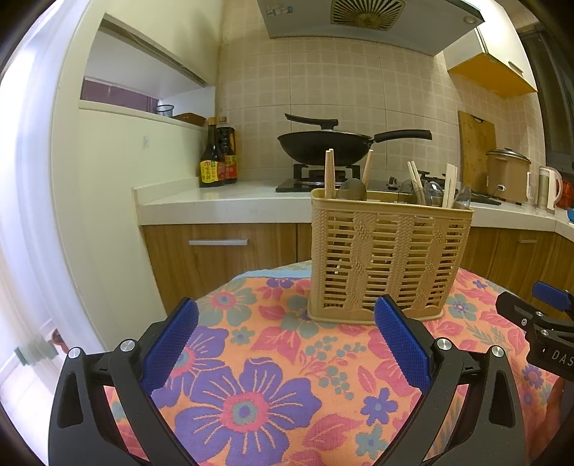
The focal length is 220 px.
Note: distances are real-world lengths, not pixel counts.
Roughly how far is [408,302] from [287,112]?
3.135 feet

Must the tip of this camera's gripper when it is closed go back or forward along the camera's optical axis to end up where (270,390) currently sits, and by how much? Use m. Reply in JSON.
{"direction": "forward", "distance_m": 0.030}

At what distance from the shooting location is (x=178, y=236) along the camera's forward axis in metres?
0.484

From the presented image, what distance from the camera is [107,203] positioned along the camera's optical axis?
1.185ft

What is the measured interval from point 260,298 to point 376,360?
0.567 feet

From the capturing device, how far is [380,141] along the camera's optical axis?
559 millimetres

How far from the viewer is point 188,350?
0.653 ft

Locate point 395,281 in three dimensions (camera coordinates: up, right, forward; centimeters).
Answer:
(-4.8, 11.8, 21.6)

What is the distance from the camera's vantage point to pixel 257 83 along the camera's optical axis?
2.819 ft

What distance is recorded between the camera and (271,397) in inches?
6.05

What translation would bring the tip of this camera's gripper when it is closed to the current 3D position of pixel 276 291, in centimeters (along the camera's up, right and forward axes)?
(-4.2, -1.4, 18.3)

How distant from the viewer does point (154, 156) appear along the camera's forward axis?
521 millimetres

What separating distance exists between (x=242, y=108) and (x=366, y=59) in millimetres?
674

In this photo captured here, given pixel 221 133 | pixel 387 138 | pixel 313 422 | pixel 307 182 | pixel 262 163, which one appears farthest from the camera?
pixel 262 163

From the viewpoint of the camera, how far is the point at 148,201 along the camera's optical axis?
19.48 inches

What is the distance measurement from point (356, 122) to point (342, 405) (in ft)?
3.437

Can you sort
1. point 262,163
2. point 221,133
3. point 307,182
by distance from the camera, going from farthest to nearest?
1. point 262,163
2. point 221,133
3. point 307,182

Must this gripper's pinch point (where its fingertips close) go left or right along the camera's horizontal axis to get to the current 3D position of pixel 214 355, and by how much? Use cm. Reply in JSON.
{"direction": "left", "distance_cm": 7.5}

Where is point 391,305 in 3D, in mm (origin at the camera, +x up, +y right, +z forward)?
(-33, 50, 95)

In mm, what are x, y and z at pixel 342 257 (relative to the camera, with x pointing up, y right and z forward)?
(-19, 56, 218)

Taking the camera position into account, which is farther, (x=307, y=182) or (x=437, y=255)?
(x=307, y=182)

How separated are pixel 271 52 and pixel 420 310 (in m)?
1.179

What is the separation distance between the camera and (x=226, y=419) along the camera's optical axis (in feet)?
0.424

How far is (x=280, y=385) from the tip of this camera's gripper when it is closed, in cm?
10.5

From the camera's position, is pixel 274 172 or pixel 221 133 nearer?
pixel 221 133

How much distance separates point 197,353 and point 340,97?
1078 millimetres

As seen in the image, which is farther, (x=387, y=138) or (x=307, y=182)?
(x=307, y=182)
